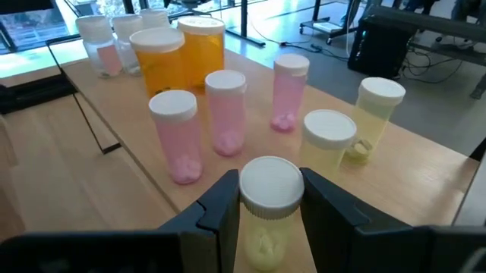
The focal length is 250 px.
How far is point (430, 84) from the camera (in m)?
2.363
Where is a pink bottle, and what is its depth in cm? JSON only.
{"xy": [172, 105], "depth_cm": 13.5}
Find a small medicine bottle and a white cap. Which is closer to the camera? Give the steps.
Small medicine bottle: pixel (380, 91), depth ≈ 15.2 cm
White cap: pixel (270, 177), depth ≈ 9.7 cm
Comparison: 9.7 < 15.2
Closer to the camera: white cap
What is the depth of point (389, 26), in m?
2.250
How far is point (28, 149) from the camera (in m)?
0.395
